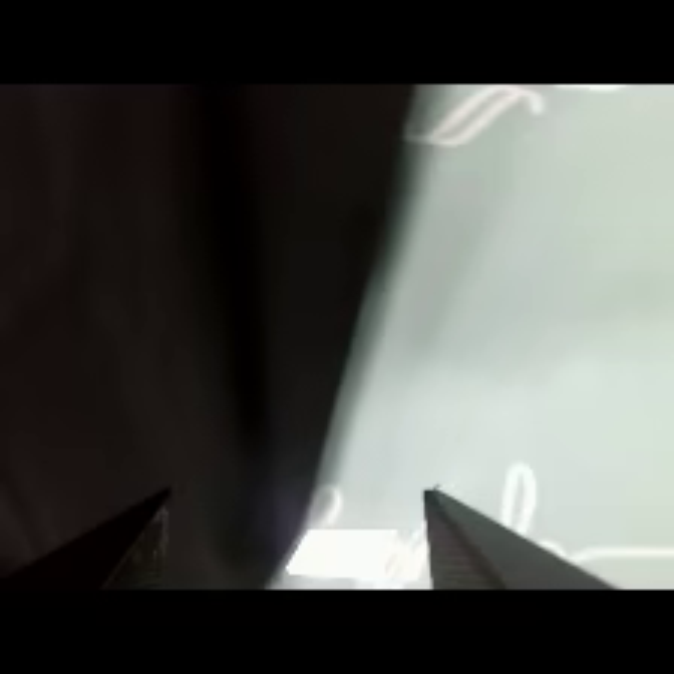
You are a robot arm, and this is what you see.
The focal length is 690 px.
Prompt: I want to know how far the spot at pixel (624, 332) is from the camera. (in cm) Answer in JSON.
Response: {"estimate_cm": 16.6}

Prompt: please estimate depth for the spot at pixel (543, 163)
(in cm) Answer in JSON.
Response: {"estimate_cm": 15.9}

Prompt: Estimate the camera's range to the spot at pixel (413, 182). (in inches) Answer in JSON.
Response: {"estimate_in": 7.0}

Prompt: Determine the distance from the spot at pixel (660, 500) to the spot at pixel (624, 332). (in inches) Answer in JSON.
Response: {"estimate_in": 1.9}

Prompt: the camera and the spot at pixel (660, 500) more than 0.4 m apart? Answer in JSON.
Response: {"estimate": false}

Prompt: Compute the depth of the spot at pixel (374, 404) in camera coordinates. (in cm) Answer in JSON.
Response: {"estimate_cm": 21.4}

